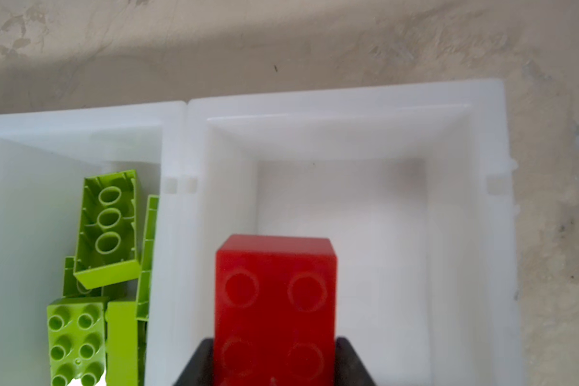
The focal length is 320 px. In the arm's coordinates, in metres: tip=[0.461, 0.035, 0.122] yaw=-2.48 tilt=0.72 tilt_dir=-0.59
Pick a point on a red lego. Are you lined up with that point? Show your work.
Red lego: at (274, 273)
Going straight down, the gripper lands at: (270, 365)
Gap right in the picture ≈ 0.007 m
Gap up in the picture ≈ 0.025 m
Picture right, in the arm's axes = (cos(yaw), sin(yaw)) = (cos(-2.48), sin(-2.48)) = (-0.789, -0.614)
Picture up, in the arm's axes = (-sin(yaw), cos(yaw)) = (0.614, -0.789)
Move = gap right × picture right + gap up × picture up = 0.007 × (-0.789, -0.614) + 0.025 × (0.614, -0.789) = (0.010, -0.024) m
Goal = tip + move = (0.461, 0.035) + (0.010, -0.024) = (0.471, 0.011) m
Length of the move = √(0.010² + (-0.024)²) = 0.026 m
Lined up (within 0.02 m)? 0.026 ≥ 0.02, so no
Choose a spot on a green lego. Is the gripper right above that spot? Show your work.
Green lego: at (108, 251)
Going straight down, the gripper lands at: (270, 365)
Gap right in the picture ≈ -0.114 m
Gap up in the picture ≈ 0.032 m
Picture right, in the arm's axes = (cos(yaw), sin(yaw)) = (cos(-2.48), sin(-2.48)) = (-0.789, -0.614)
Picture up, in the arm's axes = (-sin(yaw), cos(yaw)) = (0.614, -0.789)
Move = gap right × picture right + gap up × picture up = -0.114 × (-0.789, -0.614) + 0.032 × (0.614, -0.789) = (0.110, 0.045) m
Goal = tip + move = (0.461, 0.035) + (0.110, 0.045) = (0.571, 0.080) m
Length of the move = √(0.110² + 0.045²) = 0.119 m
Lined up (within 0.02 m)? 0.119 ≥ 0.02, so no
